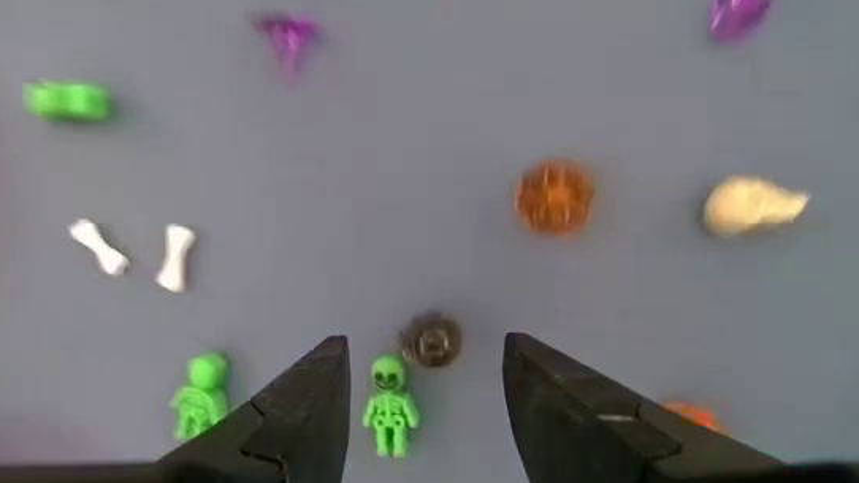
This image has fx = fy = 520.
Prompt: Tell me the horizontal and vertical moves to align the end effector with the white bone at pixel (83, 231). In metres, please. A rough figure will do.
Response: 0.13 left, 0.00 up

Prompt: Tell me the horizontal and vertical moves to align the end effector with the green skeleton at pixel (393, 414). In metres, please. A rough figure will do.
Response: 0.00 left, 0.05 down

Prompt: How far to go forward till I'm level with the green skeleton at pixel (393, 414)? In metres, please. A rough figure will do.
Response: 0.05

Prompt: Please estimate how far the white bone at pixel (83, 231) lies ahead of the gripper tips along its pointing axis. In metres, please. A rough figure will do.
Response: 0.11

